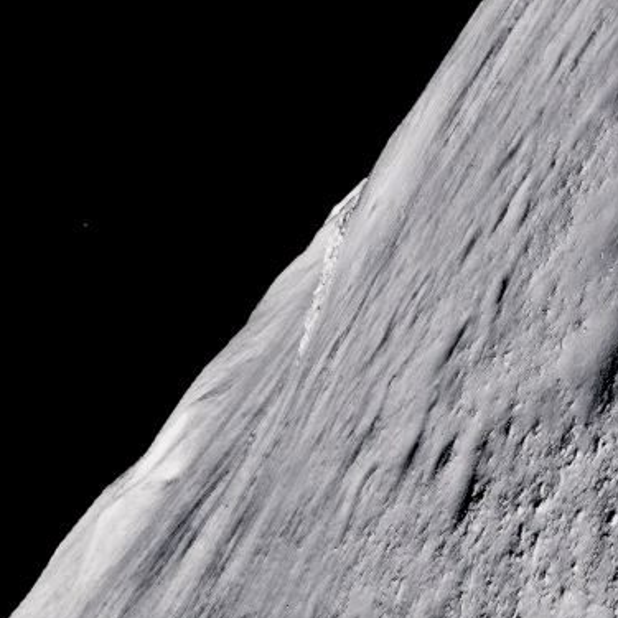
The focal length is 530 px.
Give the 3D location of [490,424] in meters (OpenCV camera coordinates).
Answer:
(2.03, 1.25, 5.75)

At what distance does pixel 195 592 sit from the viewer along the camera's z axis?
27.6 metres

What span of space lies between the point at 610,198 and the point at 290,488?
13.0 meters

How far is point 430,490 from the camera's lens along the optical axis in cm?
656

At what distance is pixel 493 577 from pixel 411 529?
2160 mm

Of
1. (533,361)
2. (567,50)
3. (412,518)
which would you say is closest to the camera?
(533,361)

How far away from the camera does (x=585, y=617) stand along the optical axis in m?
3.36

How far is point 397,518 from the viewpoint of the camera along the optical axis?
7211 millimetres

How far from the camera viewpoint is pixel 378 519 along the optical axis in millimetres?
7917

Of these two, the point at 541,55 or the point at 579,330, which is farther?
the point at 541,55

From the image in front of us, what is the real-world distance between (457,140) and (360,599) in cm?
1370

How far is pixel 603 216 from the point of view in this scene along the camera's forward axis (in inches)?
202

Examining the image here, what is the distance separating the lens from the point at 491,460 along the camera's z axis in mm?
5383

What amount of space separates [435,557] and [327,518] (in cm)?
528

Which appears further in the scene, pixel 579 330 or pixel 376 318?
pixel 376 318

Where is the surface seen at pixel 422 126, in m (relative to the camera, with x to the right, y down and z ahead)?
(5.65, -8.99, 24.46)

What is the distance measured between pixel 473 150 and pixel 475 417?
930 cm

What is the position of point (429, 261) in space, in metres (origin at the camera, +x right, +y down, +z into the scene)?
(2.93, -1.16, 12.25)

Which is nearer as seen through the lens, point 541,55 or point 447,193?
point 541,55

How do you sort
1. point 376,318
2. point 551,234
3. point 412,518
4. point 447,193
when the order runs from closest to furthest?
1. point 551,234
2. point 412,518
3. point 447,193
4. point 376,318

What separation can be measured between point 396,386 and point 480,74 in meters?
14.0

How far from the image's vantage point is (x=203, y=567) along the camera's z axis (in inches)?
1168

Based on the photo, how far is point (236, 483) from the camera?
35456 millimetres
